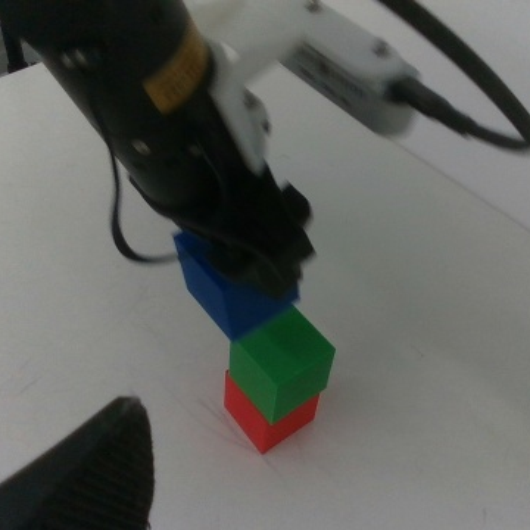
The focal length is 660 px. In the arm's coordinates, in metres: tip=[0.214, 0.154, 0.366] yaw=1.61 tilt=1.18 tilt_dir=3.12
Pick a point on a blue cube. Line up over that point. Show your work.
Blue cube: pixel (228, 289)
Spot straight below the gripper: below the picture
Offset right in the picture ≈ -0.031 m
Offset up in the picture ≈ 0.173 m
Picture right, in the arm's axes = (cos(yaw), sin(yaw)) = (cos(1.61), sin(1.61)) = (-0.039, 0.999)
Picture up, in the arm's axes = (-sin(yaw), cos(yaw)) = (-0.999, -0.039)
Move = offset right × picture right + offset up × picture up = -0.031 × (-0.039, 0.999) + 0.173 × (-0.999, -0.039) = (-0.172, -0.038) m
Target = tip + move = (0.214, 0.154) + (-0.172, -0.038) = (0.042, 0.116) m
Length of the move = √((-0.172)² + (-0.038)²) = 0.176 m
Lined up before moving (within 0.02 m)? 0.176 ≥ 0.02, so no
